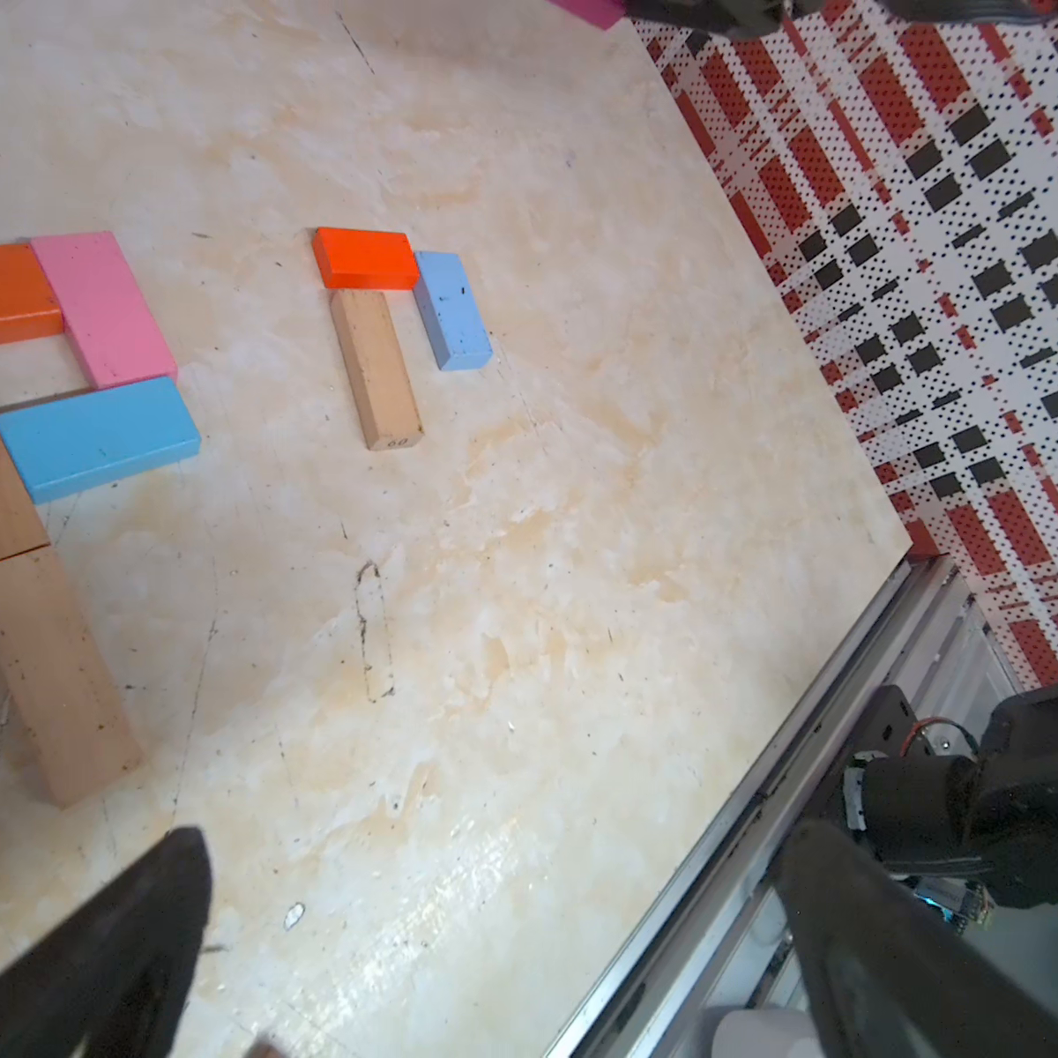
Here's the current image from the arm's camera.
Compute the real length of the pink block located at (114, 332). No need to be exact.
6 cm

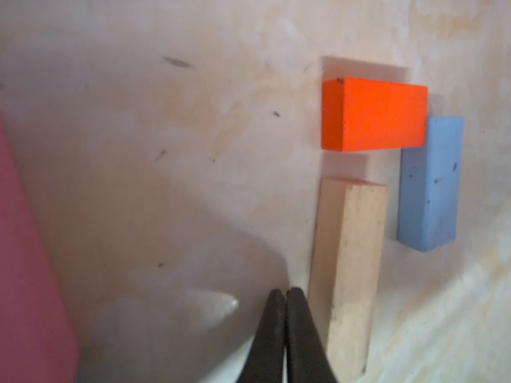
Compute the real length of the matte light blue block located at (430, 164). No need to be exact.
6 cm

